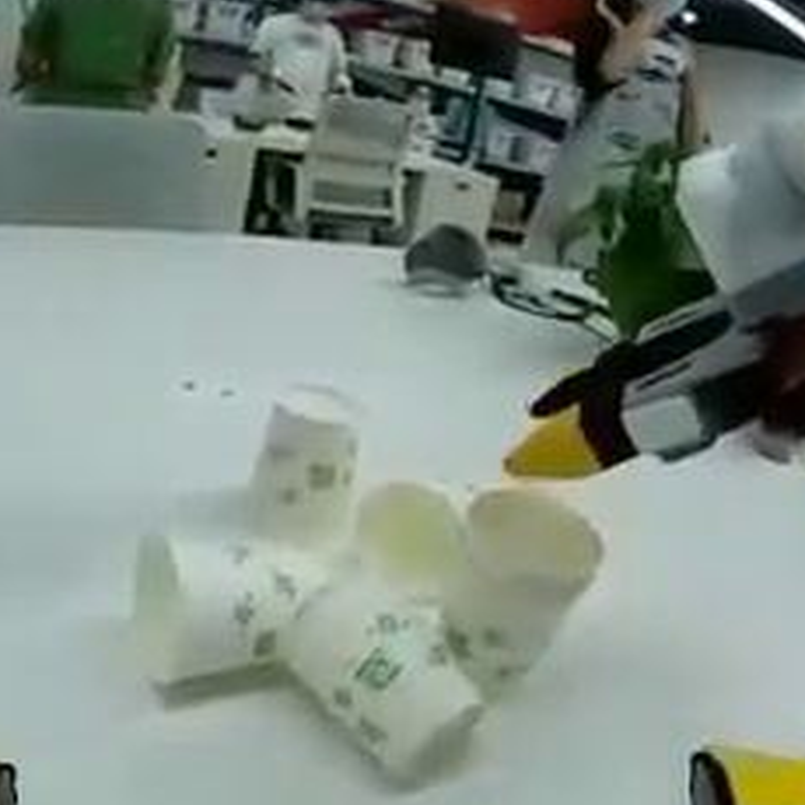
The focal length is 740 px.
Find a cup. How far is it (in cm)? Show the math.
Position in the image: (369, 652)
Opposite edges: (341, 721), (440, 622)
Span in pixels = sqrt((440 - 341)^2 + (721 - 622)^2) = 140 px
Physical span: about 6.5 cm
Distance from the camera = focal length * physical span / span in pixels = 740 * 6.5 / 140 = 34.4 cm
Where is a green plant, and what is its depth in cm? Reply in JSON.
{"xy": [649, 267], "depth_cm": 81.1}
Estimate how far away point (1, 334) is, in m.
0.68
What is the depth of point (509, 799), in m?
0.32
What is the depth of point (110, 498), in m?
0.48
